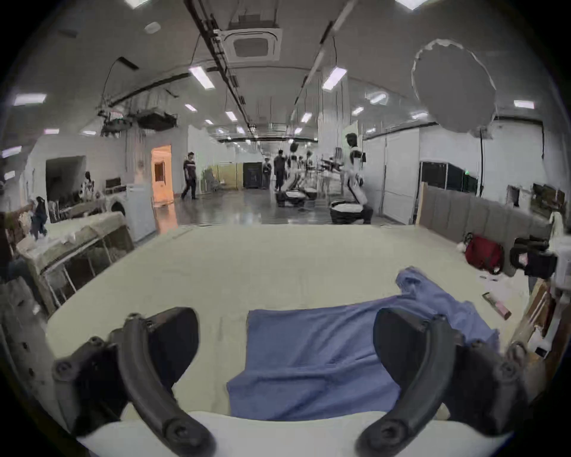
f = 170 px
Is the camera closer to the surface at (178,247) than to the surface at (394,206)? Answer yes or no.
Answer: Yes
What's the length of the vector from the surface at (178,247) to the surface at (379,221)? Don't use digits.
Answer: Three hundred twenty centimetres
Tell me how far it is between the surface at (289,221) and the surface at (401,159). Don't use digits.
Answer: Two hundred forty-two centimetres
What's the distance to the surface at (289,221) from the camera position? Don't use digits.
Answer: Two hundred ninety-seven centimetres
